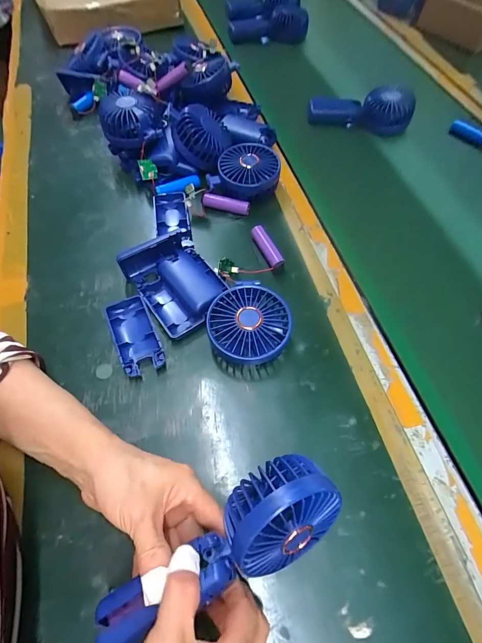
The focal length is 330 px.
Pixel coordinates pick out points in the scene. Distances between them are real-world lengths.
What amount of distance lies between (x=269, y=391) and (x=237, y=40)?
0.86 meters

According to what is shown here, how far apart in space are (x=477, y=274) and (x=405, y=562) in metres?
0.64

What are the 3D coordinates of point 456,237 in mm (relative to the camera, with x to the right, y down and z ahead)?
(450, -175, 682)

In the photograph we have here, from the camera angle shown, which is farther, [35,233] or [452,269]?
[452,269]

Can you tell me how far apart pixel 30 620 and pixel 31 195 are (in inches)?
19.40

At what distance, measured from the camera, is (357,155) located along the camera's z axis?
63.3 cm

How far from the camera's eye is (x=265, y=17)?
2.598 feet

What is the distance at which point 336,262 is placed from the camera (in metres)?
0.42

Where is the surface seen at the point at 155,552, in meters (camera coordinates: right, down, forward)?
(-0.057, 0.154, 0.218)

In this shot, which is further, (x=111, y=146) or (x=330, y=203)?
(x=330, y=203)

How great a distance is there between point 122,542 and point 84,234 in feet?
1.20

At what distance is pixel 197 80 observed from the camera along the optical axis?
547mm

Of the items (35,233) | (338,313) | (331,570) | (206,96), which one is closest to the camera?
(331,570)

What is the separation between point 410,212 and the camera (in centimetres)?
67.8

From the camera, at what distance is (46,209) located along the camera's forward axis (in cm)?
46.5

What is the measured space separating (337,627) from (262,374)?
0.21m

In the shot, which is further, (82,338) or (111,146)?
(111,146)

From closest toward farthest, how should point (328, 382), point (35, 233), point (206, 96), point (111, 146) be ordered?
point (328, 382)
point (35, 233)
point (111, 146)
point (206, 96)

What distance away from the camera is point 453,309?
743 mm

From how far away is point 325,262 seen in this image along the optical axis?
0.42m

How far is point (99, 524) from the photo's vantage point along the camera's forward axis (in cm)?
28.5

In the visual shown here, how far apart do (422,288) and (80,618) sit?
2.646 ft

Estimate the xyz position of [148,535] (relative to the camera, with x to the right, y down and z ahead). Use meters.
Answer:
(-0.063, 0.144, 0.220)
